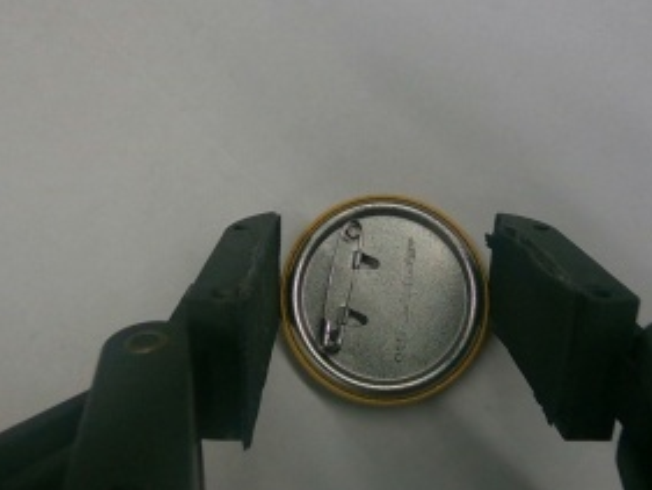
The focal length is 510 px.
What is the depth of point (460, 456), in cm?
10.5
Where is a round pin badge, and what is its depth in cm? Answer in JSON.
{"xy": [386, 298], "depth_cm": 9.4}
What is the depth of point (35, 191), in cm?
12.5
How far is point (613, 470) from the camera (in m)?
0.103
